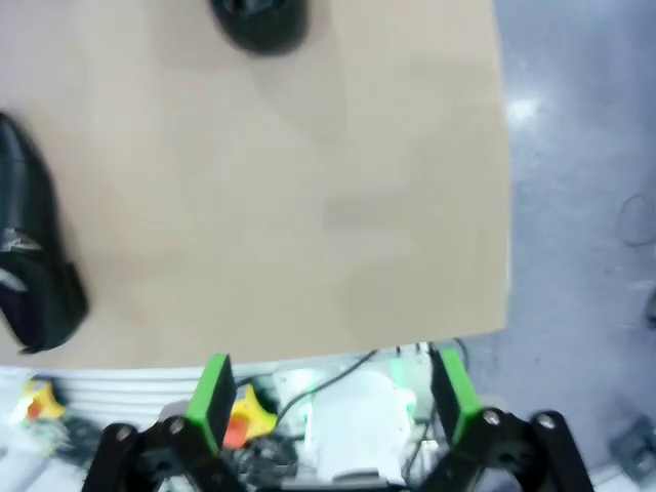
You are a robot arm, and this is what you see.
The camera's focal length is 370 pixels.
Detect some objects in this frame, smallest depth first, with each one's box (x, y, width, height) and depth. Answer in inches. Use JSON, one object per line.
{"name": "black leather shoe", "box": [210, 0, 98, 54], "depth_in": 7.8}
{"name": "black leather shoe", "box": [0, 113, 88, 241], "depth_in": 11.7}

